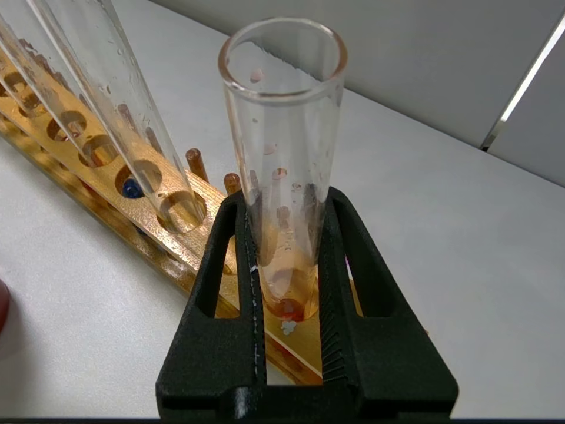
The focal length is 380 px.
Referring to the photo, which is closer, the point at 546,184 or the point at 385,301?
the point at 385,301

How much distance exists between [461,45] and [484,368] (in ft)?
0.635

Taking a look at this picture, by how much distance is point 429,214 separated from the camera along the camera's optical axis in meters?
0.265

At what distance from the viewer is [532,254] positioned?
0.248m

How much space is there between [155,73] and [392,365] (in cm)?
35.4

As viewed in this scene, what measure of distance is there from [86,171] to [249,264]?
11.3cm

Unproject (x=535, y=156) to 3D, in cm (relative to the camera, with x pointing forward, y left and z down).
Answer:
(27.4, -17.1, -3.8)

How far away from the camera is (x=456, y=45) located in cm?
25.5

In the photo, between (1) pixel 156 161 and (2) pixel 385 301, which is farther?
(1) pixel 156 161

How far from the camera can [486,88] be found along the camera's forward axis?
0.860ft

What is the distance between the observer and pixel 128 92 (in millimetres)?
109

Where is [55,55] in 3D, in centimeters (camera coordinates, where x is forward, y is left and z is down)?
(13.0, 8.1, -5.6)

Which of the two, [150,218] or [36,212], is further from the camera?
[36,212]

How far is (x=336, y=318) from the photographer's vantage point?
95mm

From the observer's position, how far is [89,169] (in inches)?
7.00

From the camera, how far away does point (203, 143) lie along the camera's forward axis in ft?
1.000

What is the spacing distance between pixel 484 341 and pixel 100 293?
22.7cm

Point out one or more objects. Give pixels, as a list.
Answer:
- glass (284, 118)
